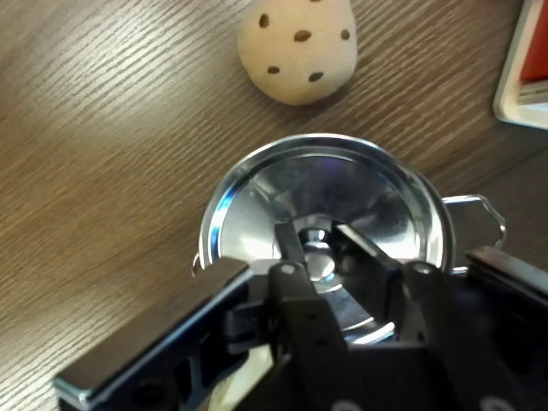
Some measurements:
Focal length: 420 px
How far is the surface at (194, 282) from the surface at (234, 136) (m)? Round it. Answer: 0.12 m.
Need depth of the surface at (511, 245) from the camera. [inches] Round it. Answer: 9 in.
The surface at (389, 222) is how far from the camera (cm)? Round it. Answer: 18 cm.
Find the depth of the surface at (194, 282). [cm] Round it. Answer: 12 cm.
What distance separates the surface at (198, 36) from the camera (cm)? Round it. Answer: 21 cm.
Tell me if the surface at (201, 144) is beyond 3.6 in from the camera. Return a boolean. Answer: True
